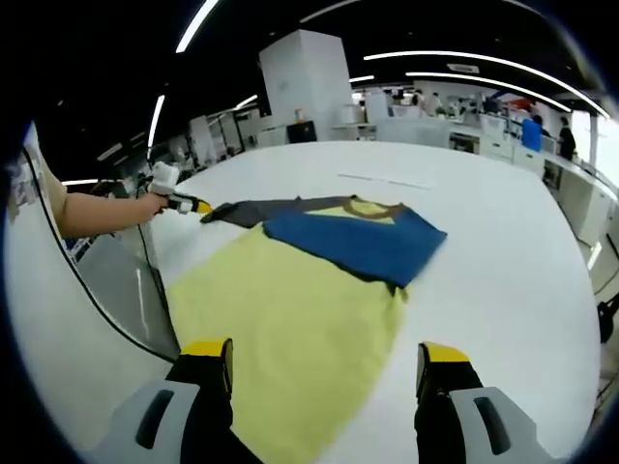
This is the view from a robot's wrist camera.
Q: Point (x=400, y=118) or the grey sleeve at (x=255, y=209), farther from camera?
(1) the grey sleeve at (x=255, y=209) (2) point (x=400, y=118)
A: 2
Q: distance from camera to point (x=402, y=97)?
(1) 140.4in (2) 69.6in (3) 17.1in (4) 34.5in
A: 1
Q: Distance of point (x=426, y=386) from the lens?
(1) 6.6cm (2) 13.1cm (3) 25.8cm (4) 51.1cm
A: 1
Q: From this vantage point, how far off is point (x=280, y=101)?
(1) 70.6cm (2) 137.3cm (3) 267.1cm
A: 3
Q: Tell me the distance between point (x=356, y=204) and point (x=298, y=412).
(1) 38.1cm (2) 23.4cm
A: 1
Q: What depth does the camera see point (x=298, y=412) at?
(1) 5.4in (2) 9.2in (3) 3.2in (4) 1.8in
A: 1
